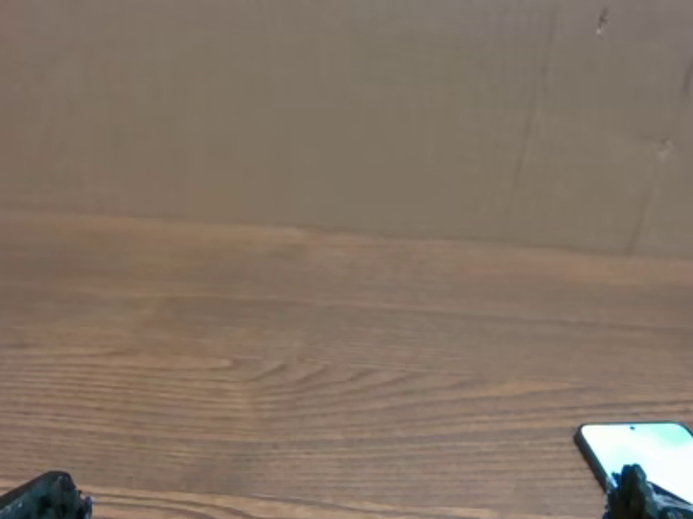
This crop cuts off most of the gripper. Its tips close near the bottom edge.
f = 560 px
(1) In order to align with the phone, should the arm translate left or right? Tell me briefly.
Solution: Should be right.
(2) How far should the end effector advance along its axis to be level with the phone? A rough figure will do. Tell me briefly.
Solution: Estimated 20 cm.
